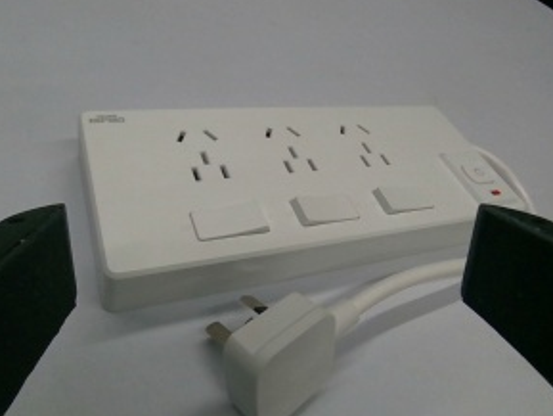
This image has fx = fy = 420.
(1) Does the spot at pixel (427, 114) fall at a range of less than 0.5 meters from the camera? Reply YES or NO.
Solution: YES
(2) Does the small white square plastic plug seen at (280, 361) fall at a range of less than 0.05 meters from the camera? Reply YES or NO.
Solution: NO
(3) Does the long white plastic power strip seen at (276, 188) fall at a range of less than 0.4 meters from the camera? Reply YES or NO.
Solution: YES
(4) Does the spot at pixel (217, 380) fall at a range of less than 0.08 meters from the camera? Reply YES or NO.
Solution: NO
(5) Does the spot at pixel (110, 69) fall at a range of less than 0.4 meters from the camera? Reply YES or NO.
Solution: YES
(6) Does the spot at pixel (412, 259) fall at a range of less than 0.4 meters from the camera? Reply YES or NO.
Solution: YES
